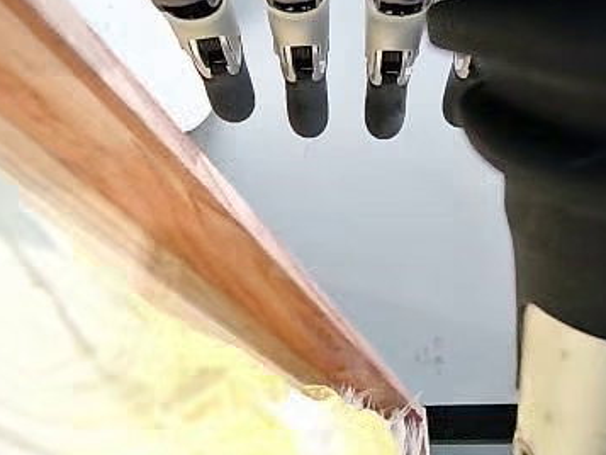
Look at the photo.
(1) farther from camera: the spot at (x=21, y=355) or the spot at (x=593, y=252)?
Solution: spot at (x=21, y=355)
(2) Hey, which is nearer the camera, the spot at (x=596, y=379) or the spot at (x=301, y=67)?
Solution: spot at (x=596, y=379)
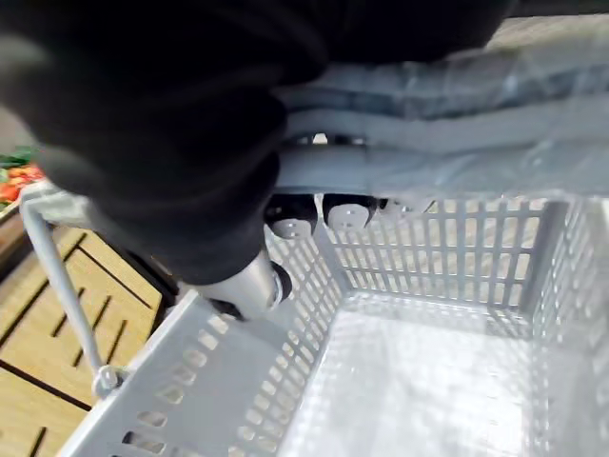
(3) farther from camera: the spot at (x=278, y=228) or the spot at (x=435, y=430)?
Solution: spot at (x=435, y=430)
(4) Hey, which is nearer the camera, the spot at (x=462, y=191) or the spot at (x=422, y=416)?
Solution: spot at (x=462, y=191)
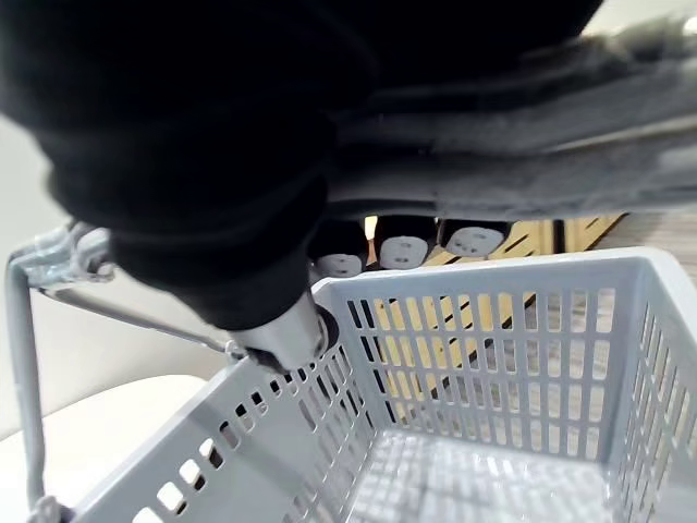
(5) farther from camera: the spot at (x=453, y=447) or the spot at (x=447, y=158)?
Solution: spot at (x=453, y=447)
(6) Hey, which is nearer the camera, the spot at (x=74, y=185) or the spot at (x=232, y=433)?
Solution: spot at (x=74, y=185)
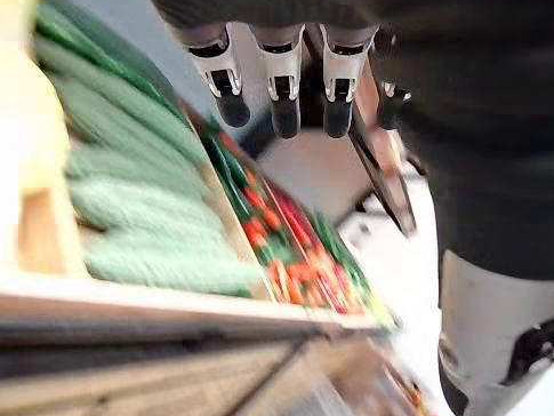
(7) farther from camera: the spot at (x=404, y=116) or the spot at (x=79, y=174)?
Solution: spot at (x=79, y=174)
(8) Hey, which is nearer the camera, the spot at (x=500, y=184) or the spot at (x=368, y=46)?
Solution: spot at (x=500, y=184)
